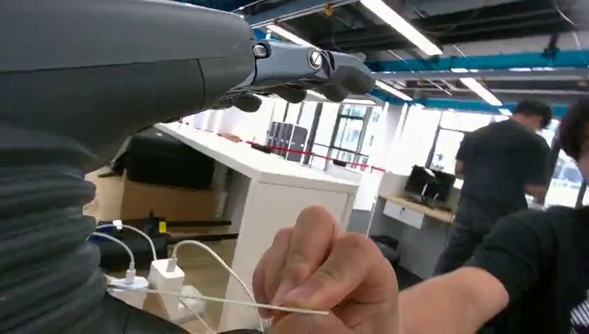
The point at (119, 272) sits 458 millimetres from the camera.
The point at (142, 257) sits 486 millimetres from the camera.
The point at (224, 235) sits 680 millimetres from the camera.
